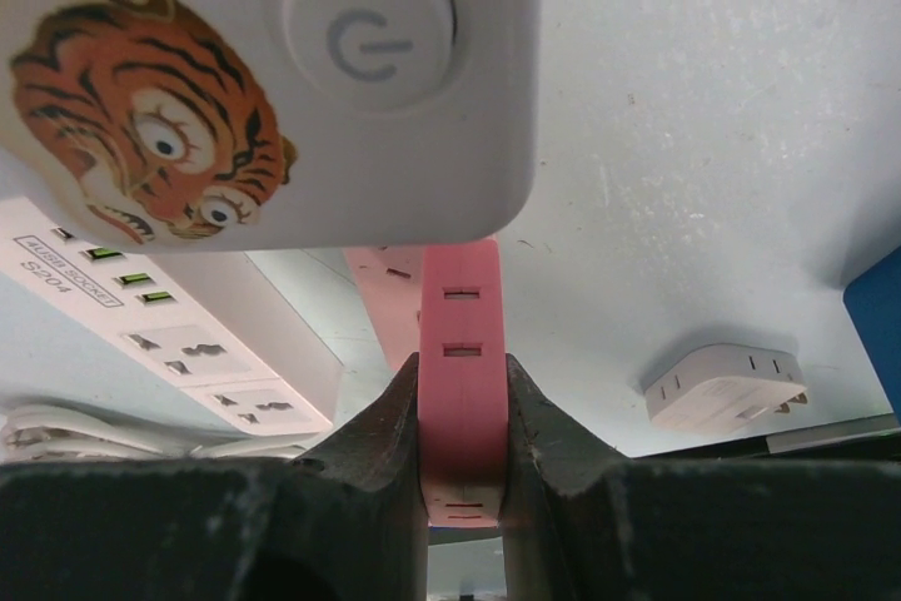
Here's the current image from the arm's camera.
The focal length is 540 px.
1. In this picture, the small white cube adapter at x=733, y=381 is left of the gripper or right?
Right, judging by the image.
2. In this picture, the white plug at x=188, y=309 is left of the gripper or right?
Left, judging by the image.
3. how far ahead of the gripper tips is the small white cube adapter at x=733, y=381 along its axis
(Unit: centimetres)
About 4.3 centimetres, forward only.
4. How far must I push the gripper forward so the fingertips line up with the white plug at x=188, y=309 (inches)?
The white plug at x=188, y=309: 1.0 inches.
